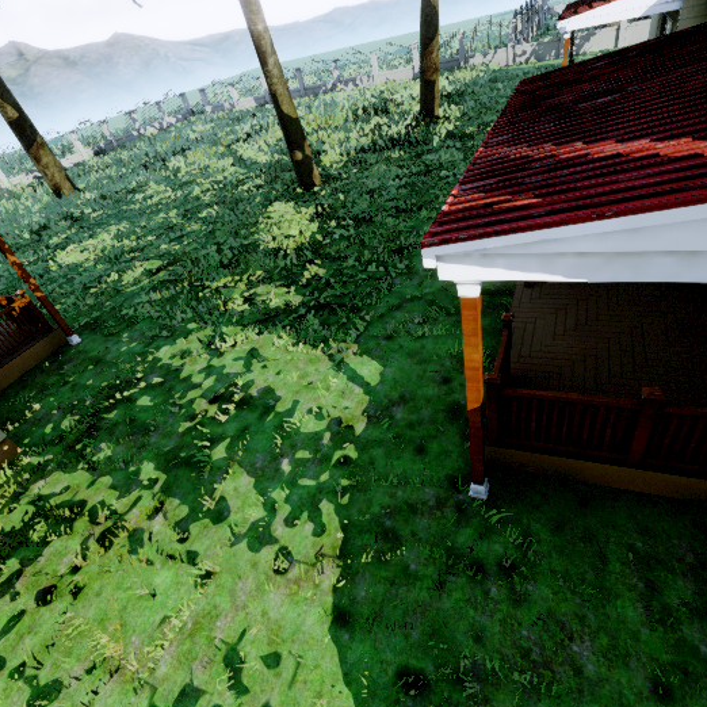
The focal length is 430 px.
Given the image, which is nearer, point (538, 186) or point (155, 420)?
point (538, 186)

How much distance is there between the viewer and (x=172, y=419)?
739cm

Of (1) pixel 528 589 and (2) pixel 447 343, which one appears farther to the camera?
(2) pixel 447 343

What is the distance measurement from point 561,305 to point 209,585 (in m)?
6.41

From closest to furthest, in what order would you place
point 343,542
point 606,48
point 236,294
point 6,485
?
point 343,542, point 6,485, point 236,294, point 606,48

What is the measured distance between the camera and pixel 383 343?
7833 mm

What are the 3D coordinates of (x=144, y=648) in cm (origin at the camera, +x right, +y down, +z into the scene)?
(-219, 310, 442)

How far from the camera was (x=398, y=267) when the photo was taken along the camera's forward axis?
9902mm

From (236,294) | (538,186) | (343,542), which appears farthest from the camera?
(236,294)

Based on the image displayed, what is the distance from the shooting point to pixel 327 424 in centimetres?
649

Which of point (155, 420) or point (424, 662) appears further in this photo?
point (155, 420)

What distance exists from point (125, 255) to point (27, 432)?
833cm

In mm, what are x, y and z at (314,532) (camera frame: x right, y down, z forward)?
(-456, 2152, 5071)

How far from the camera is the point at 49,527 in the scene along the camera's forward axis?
6045 millimetres

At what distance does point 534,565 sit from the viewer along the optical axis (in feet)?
13.9

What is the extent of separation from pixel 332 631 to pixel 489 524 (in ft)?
6.55

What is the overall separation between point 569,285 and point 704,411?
398 cm

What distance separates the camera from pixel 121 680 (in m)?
4.22

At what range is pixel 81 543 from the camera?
5694 mm

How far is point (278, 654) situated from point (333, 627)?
23.0 inches

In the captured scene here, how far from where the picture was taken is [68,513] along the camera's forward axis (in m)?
6.14

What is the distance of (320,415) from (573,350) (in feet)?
12.5

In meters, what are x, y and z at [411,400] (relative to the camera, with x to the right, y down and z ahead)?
(0.88, 0.72, 6.52)
